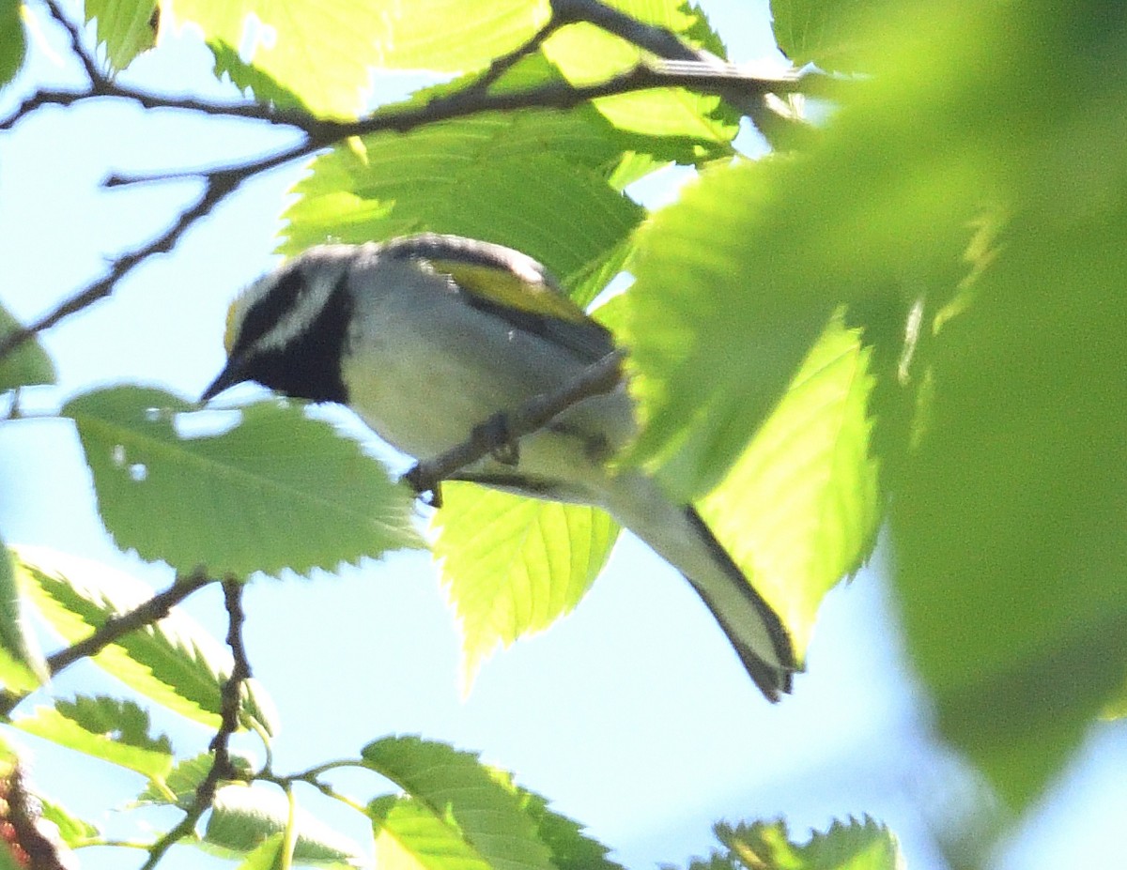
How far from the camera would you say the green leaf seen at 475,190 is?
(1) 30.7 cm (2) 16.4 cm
1
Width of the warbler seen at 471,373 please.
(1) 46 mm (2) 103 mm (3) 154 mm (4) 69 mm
1
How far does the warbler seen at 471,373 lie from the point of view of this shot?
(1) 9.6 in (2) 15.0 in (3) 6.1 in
2
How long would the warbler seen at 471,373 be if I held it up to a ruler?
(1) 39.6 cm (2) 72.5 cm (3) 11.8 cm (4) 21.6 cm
3
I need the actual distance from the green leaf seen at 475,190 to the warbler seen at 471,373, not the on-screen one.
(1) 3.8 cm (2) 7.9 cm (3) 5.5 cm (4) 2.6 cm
2
